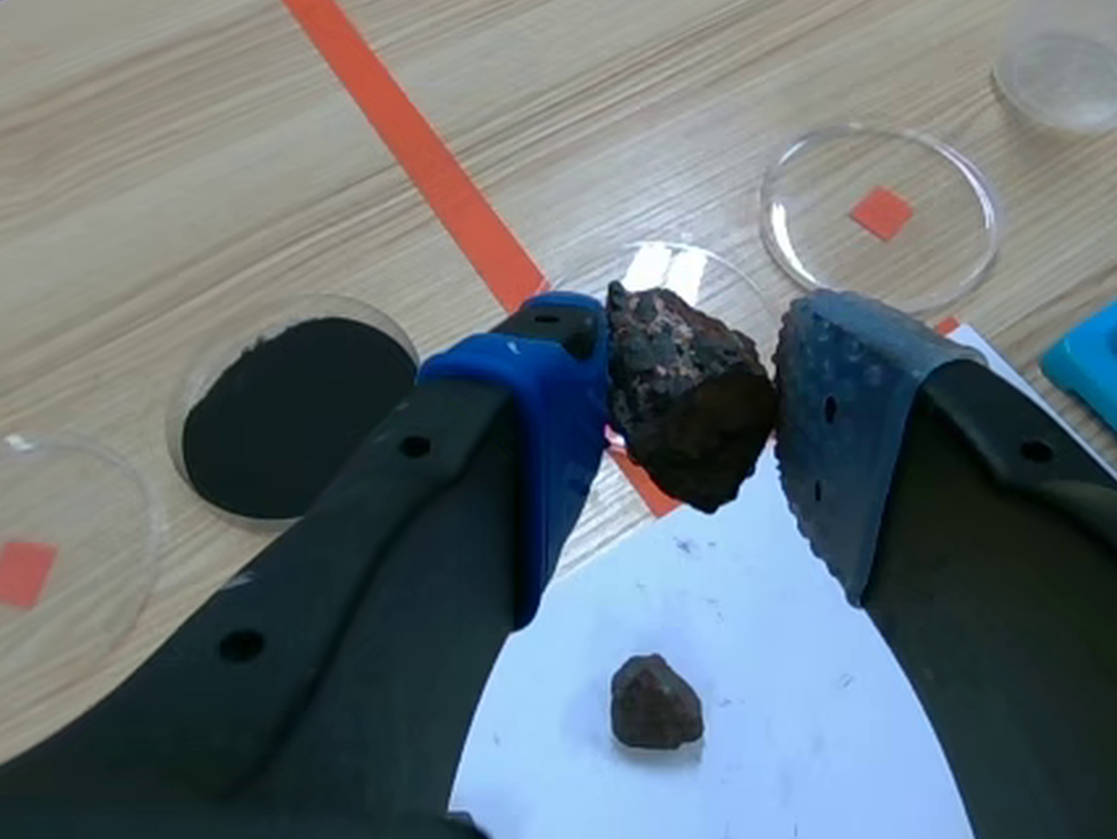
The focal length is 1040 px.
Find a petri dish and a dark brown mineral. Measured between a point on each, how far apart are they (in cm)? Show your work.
Petri dish: pixel (874, 213), depth ~ 40.3 cm
Dark brown mineral: pixel (654, 701), depth ~ 28.6 cm
Offset in the image plane ~ 17.7 cm
Depth offset = 40.3 - 28.6 = 11.7 cm
Distance = sqrt(offset in the image plane**2 + depth offset**2) = sqrt(17.7**2 + 11.7**2) = 21.2 cm
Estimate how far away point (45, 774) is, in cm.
6.5
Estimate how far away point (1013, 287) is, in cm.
38.3
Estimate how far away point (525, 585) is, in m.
0.125
